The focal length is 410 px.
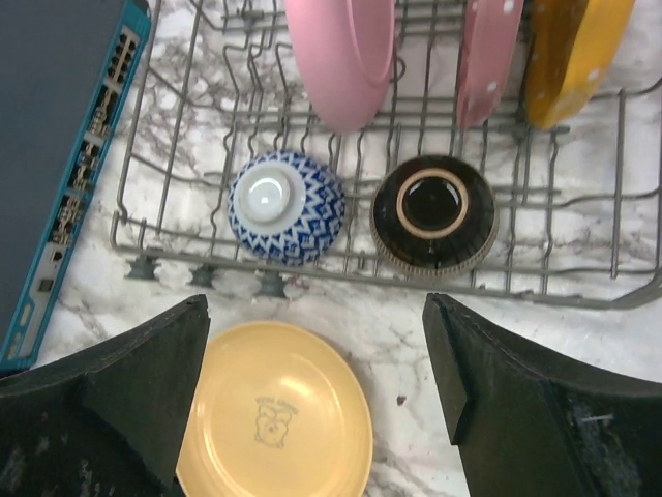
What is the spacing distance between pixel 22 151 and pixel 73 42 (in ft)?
0.464

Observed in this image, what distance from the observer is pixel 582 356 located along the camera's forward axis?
33.2cm

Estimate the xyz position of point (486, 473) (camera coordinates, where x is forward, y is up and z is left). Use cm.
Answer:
(9.7, -5.4, -3.7)

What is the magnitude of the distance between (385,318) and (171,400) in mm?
279

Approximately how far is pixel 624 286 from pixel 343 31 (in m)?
0.297

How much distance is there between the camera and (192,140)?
1.513 ft

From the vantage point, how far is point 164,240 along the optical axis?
45.3 centimetres

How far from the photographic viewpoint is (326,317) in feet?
1.289

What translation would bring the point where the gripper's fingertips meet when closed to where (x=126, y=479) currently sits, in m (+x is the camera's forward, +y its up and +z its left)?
(-0.057, -0.033, 0.042)

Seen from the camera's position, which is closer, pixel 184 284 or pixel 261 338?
pixel 261 338

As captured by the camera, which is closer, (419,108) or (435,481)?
(435,481)

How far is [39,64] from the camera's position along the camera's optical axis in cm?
48.1

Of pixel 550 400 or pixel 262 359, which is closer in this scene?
pixel 550 400

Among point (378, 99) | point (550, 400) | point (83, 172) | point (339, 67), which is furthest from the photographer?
point (83, 172)

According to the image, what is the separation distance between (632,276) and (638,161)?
0.324 ft

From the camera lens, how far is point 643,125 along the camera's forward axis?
342mm

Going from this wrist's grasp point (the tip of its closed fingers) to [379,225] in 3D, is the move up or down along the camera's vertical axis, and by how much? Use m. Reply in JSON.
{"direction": "up", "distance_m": 0.041}

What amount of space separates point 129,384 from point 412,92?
37.9 cm

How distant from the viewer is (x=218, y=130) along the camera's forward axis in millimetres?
453

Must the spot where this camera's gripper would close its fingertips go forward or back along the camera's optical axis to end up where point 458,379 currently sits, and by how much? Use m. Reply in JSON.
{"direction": "back", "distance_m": 0.032}

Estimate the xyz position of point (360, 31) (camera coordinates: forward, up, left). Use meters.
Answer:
(0.285, 0.155, -0.019)

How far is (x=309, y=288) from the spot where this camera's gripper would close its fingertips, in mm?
253

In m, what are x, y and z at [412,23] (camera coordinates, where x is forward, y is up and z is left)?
(0.407, 0.231, -0.079)

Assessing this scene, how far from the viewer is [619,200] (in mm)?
304

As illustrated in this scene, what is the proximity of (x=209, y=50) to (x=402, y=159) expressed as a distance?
10.70 inches

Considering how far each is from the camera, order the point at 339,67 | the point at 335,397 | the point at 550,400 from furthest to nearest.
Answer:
the point at 335,397 → the point at 339,67 → the point at 550,400

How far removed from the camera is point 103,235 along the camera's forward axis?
18.79 inches
